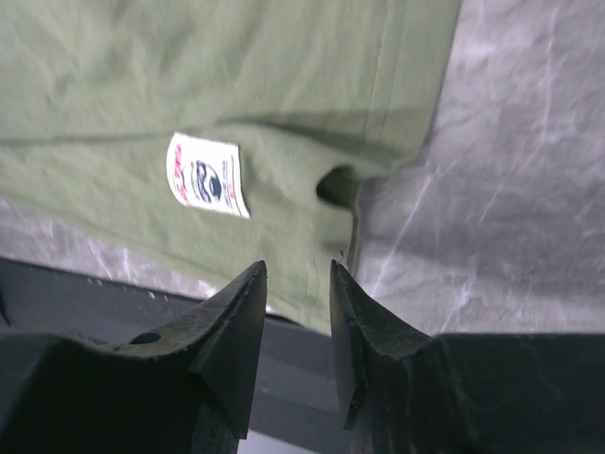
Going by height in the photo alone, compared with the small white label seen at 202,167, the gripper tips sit lower.
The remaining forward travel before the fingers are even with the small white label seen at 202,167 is 5 cm.
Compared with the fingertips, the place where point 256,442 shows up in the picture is lower.
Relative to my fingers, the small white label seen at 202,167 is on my left.
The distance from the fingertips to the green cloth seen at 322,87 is 7 cm.
